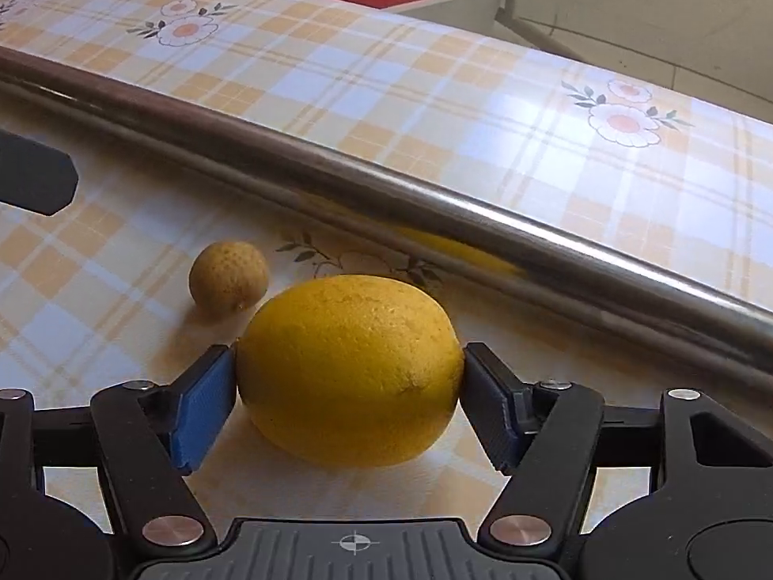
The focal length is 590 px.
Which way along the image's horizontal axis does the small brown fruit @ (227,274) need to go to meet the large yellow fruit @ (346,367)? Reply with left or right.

right

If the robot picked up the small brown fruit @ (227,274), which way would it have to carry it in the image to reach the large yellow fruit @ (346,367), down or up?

down

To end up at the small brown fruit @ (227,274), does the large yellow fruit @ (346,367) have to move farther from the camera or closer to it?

farther

